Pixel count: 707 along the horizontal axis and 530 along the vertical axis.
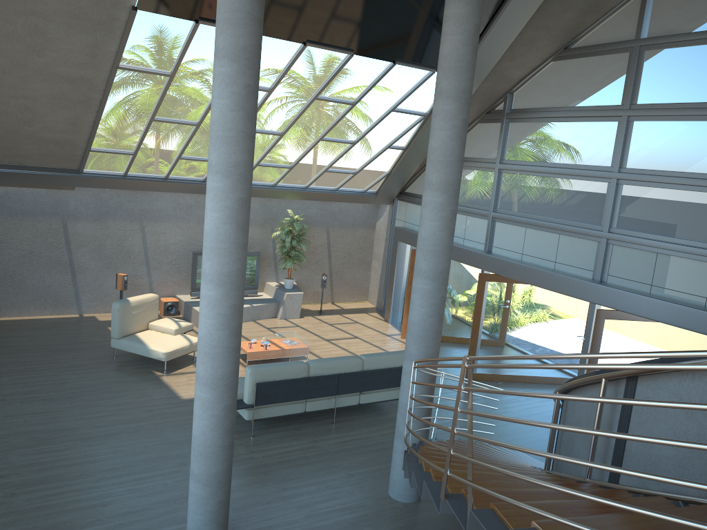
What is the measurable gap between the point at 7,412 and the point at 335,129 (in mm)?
6820

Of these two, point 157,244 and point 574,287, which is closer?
point 574,287

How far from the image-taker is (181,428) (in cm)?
809

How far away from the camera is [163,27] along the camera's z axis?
774 cm

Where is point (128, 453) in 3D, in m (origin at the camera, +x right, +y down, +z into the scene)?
(-2.69, 2.25, 7.30)

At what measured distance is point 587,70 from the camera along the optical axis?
370 inches

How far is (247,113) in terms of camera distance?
5.01 meters

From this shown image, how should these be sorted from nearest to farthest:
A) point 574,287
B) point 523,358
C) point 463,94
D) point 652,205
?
point 523,358 → point 463,94 → point 652,205 → point 574,287

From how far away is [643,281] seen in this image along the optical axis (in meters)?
8.62

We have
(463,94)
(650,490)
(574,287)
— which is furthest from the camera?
(574,287)

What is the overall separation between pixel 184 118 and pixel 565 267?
6576mm

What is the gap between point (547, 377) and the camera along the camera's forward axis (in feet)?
37.0

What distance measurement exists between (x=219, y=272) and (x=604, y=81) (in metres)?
6.89

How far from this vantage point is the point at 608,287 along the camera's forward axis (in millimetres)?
8764

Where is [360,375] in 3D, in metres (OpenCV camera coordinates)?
(0.09, 1.59, 8.76)

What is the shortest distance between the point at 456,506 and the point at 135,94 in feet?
26.1

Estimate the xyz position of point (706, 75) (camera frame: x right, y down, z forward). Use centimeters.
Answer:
(454, -244, 788)

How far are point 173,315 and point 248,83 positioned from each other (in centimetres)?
928

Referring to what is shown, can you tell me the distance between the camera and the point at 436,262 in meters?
6.38

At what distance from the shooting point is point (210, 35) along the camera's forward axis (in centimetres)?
803

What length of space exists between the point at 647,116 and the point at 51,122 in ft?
29.0

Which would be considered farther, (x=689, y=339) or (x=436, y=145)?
(x=689, y=339)
